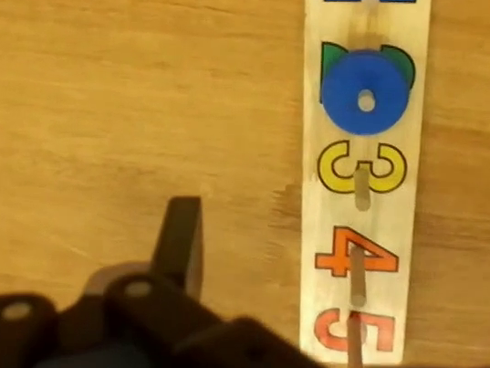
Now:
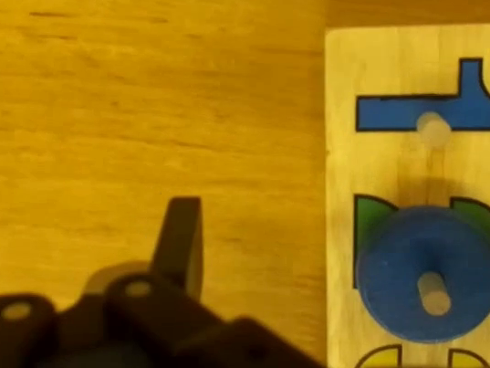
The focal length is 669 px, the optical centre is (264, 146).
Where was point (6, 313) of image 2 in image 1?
on the gripper
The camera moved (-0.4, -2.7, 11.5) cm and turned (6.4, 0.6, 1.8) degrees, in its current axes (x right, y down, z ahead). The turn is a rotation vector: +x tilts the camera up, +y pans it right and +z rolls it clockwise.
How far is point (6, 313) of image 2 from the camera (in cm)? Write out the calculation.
Same point in image 1: it moves with the camera, so can't triangulate
Estimated depth ≈ 10.3 cm
